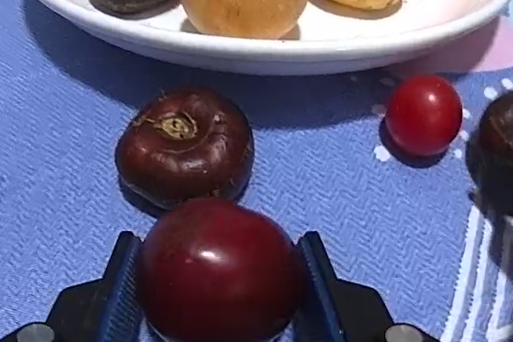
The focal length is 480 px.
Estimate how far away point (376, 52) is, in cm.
14.1
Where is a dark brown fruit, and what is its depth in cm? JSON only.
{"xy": [185, 146], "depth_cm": 14.0}
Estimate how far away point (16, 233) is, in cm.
14.3
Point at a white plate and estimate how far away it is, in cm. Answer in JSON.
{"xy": [325, 43], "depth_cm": 13.9}
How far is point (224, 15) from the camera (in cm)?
16.1
